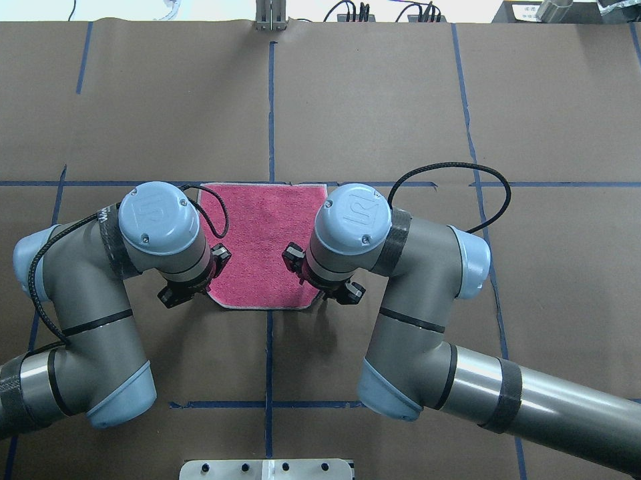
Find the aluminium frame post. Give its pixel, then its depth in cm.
(270, 15), 99.1 cm
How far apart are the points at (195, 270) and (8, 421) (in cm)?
25.1
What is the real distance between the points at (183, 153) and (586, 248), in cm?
77.9
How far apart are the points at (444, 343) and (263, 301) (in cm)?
36.2
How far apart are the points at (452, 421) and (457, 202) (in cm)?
39.4
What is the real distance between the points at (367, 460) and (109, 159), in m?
0.712
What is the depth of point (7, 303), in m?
0.811
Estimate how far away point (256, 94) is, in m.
0.973
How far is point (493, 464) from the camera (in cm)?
73.0
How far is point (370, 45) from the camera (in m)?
1.021
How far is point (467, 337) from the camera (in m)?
0.795
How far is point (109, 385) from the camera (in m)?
0.480
